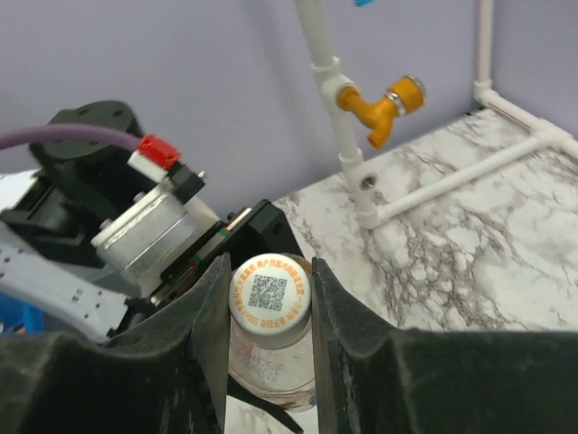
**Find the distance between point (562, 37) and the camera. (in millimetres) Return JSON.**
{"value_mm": 590}

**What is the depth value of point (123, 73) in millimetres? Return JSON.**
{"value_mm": 596}

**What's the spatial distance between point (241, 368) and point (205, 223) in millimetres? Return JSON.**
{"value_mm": 100}

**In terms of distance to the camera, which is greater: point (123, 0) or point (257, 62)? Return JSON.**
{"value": "point (257, 62)"}

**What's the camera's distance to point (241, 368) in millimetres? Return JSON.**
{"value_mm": 150}

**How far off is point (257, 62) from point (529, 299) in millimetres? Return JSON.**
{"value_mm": 554}

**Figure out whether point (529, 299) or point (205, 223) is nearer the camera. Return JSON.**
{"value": "point (205, 223)"}

